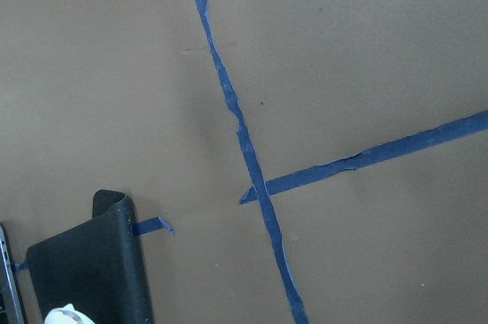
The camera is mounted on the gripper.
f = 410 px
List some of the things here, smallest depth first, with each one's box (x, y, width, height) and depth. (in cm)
blue tape: [133, 216, 42, 19], 32.8 cm
blue tape: [12, 261, 17, 13], 39.7 cm

